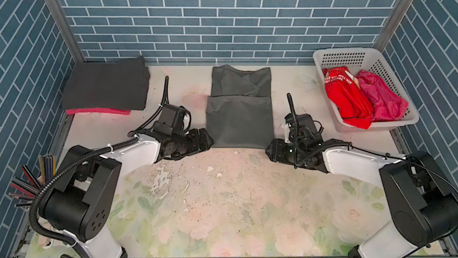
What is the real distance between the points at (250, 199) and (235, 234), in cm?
10.6
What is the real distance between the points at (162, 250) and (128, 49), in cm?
75.6
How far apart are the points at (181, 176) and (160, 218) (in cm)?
13.5
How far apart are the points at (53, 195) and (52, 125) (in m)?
0.654
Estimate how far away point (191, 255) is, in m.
0.794
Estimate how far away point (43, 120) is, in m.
0.989
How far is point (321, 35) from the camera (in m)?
1.161
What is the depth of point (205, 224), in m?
0.842
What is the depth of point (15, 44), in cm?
85.2
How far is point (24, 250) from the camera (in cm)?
80.6
